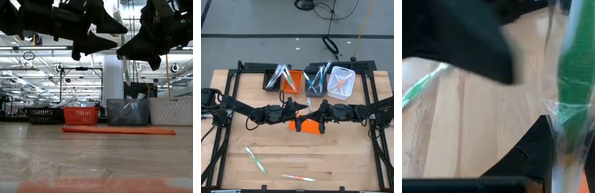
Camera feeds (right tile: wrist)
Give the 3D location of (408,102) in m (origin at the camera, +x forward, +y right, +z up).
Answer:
(0.453, -0.145, -0.010)

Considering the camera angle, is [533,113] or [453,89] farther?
[453,89]

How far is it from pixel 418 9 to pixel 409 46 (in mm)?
26

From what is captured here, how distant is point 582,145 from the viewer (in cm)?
8.4

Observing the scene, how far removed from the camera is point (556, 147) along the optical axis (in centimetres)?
8.4

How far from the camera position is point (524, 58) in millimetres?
431

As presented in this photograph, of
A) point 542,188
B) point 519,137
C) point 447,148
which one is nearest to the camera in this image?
point 542,188

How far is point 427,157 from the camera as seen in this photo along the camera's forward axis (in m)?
0.35

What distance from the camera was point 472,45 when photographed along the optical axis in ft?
0.23

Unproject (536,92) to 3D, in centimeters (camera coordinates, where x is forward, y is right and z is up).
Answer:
(36.1, 5.5, 0.6)

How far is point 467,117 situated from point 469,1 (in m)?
0.31

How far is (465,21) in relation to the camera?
0.07 metres

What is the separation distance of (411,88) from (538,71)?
8.53 inches

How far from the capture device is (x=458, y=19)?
0.07 meters

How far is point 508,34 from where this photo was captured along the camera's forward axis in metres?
0.51

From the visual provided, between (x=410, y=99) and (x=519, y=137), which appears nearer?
(x=519, y=137)

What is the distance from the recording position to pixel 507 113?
0.35 metres

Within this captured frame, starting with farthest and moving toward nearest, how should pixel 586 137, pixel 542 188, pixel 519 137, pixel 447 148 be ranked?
pixel 447 148 → pixel 519 137 → pixel 586 137 → pixel 542 188

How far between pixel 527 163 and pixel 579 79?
2.7cm

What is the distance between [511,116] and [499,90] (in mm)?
59

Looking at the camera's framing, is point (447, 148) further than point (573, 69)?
Yes

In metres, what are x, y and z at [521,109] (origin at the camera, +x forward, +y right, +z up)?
(0.347, 0.032, -0.018)

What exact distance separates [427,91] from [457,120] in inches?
4.27
